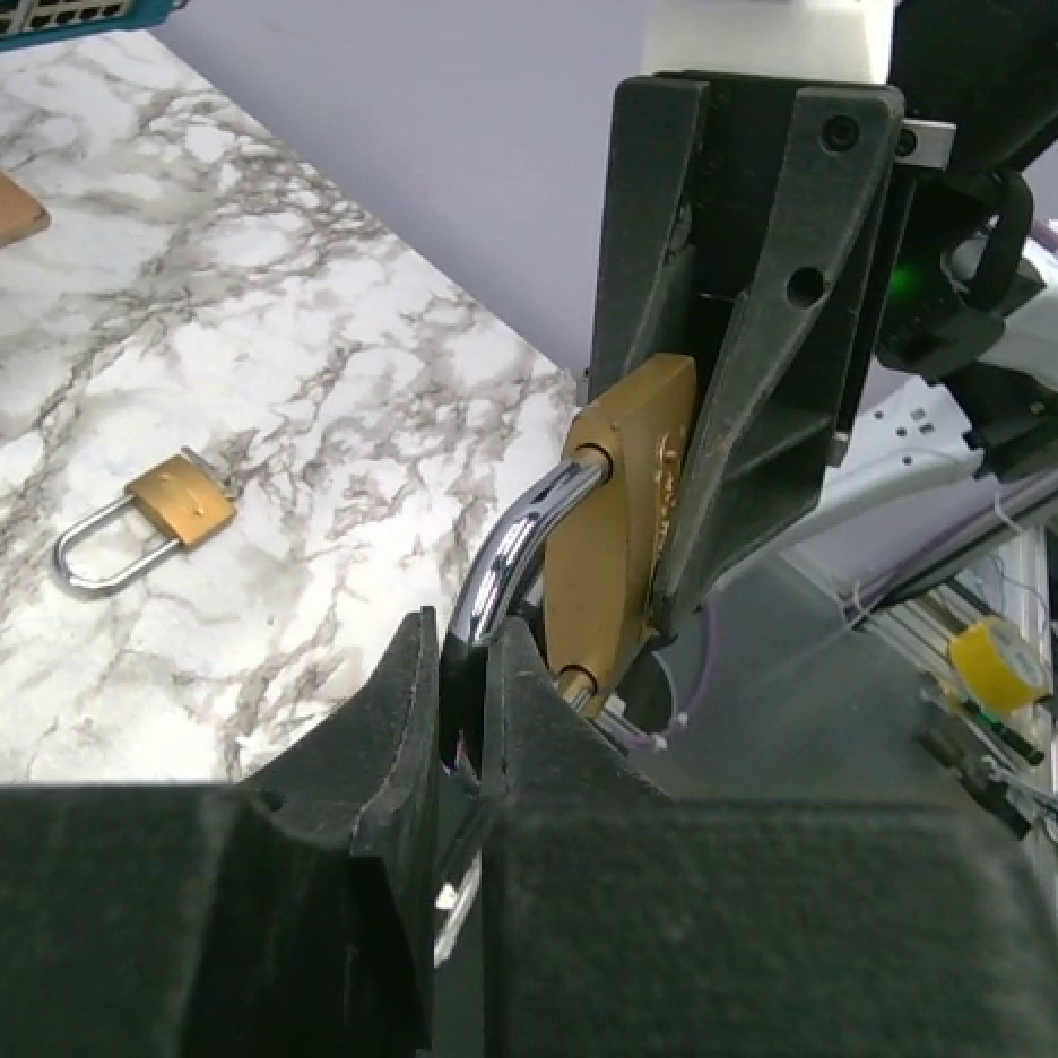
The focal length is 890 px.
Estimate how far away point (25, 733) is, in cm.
47.2
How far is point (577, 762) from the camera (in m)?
0.086
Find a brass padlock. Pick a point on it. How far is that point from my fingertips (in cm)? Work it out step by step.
Where the fingertips would meet: at (474, 638), depth ~ 14.9 cm
Brass padlock: at (181, 498), depth ~ 57.4 cm
Forward = object depth - fingertip depth = 57.4 - 14.9 = 42.5 cm
Right of the fingertips ~ -20.8 cm
Down from the fingertips ~ -3.7 cm
Distance = sqrt(forward**2 + right**2 + down**2) = sqrt(42.5**2 + (-20.8)**2 + (-3.7)**2) = 47.5 cm
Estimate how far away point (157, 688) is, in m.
0.519
